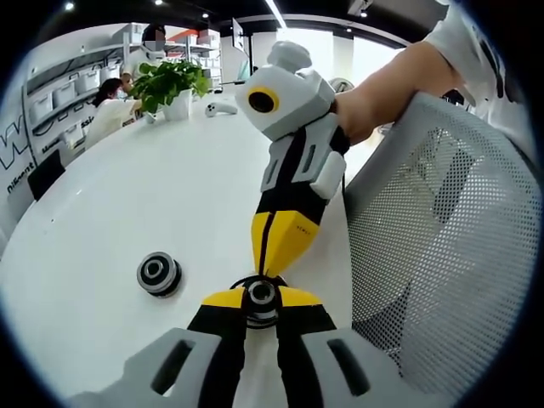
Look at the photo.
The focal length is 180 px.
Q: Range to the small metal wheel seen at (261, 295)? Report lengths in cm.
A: 12.5 centimeters
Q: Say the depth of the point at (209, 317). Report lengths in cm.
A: 7.0 centimeters
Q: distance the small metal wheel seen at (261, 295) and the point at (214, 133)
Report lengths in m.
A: 0.428 meters
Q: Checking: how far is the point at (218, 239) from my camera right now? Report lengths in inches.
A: 7.2 inches
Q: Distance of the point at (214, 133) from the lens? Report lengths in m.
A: 0.435 meters
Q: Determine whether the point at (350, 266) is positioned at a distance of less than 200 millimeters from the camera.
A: yes
